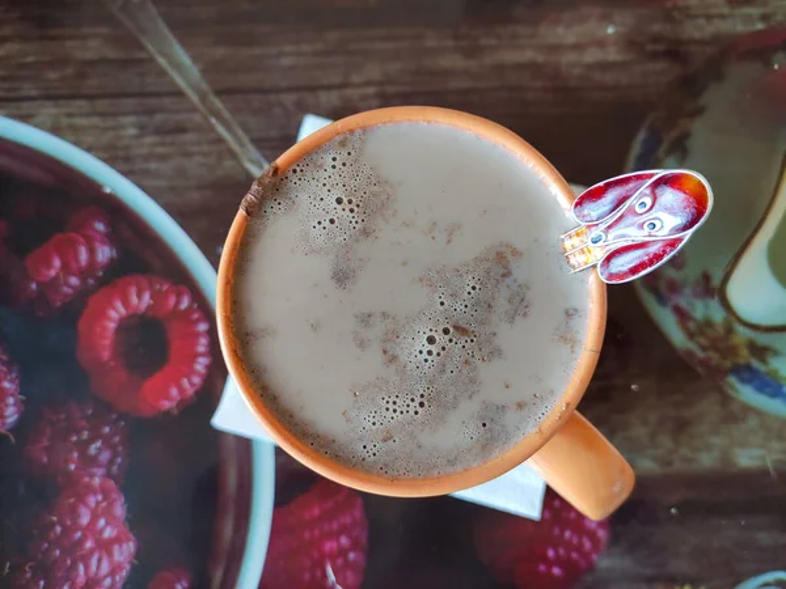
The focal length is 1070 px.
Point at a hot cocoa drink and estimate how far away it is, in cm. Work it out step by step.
Pixel: (409, 300)
Edges: (307, 156), (511, 444)
Apparent size = √((511 − 307)² + (444 − 156)²) = 353 px
True size ≈ 7.9 cm
Depth = focal length × true size / apparent size = 1070 × 7.9 / 353 = 23.9 cm
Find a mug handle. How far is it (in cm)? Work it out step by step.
Pixel: (584, 469)
Edges: (553, 437), (620, 504)
Apparent size = √((620 − 553)² + (504 − 437)²) = 95 px
True size ≈ 2.1 cm
Depth = focal length × true size / apparent size = 1070 × 2.1 / 95 = 23.7 cm
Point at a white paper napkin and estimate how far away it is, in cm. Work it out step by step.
Pixel: (490, 495)
Edges: (231, 381), (537, 518)
Apparent size = √((537 − 231)² + (518 − 381)²) = 335 px
True size ≈ 8.2 cm
Depth = focal length × true size / apparent size = 1070 × 8.2 / 335 = 26.2 cm
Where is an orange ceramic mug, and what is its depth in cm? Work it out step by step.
Pixel: (556, 433)
Edges: (277, 162), (611, 512)
Apparent size = √((611 − 277)² + (512 − 162)²) = 484 px
True size ≈ 10.7 cm
Depth = focal length × true size / apparent size = 1070 × 10.7 / 484 = 23.7 cm
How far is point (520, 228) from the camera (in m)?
0.241
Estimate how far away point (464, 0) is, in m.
0.278
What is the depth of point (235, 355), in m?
0.238
